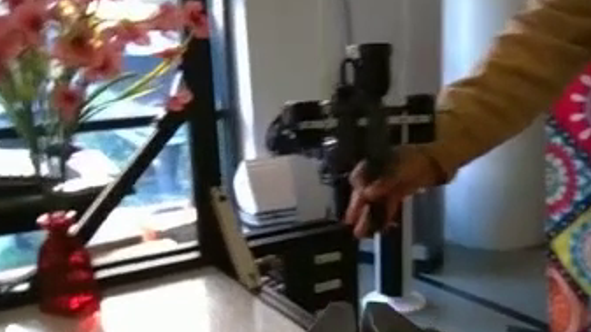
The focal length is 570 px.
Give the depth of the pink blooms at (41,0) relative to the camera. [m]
Close to 0.508 m.
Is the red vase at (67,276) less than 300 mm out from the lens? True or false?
False.
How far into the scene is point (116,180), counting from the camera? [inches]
28.8 in or so.
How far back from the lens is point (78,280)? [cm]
Roughly 66.8 cm.
